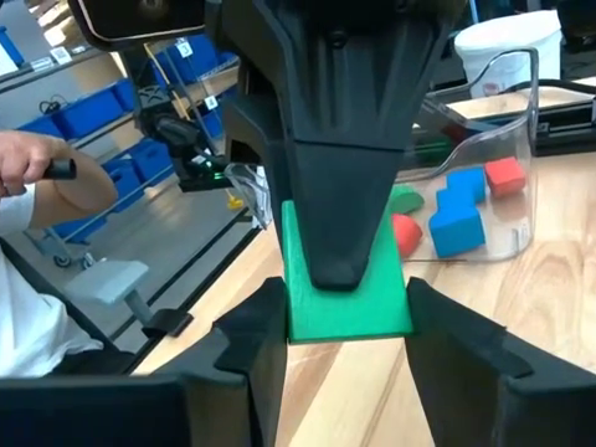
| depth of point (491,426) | 63 millimetres |
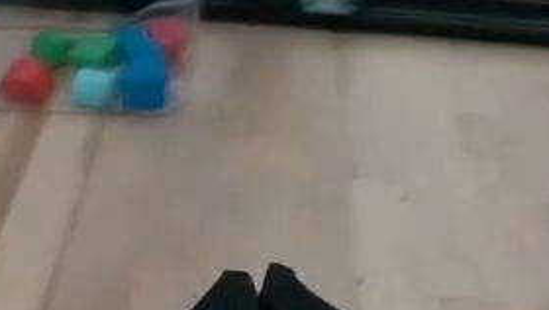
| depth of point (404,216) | 453 millimetres |
